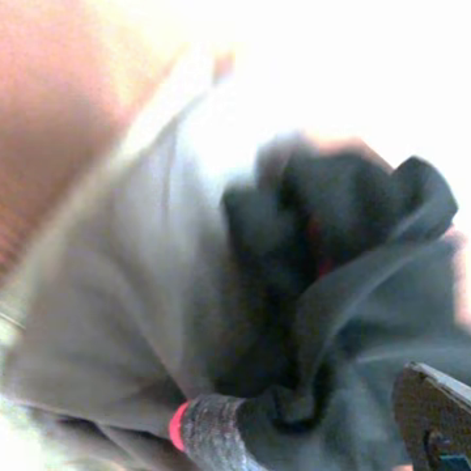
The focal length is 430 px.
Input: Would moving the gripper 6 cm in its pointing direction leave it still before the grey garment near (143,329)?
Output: yes
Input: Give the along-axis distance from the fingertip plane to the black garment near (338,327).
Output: 7.0 cm
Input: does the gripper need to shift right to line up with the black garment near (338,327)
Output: yes
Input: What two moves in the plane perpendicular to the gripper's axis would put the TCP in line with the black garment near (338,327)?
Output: right by 5.9 cm, down by 3.9 cm
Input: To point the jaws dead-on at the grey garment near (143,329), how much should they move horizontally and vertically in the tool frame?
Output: left by 2.9 cm, down by 7.5 cm
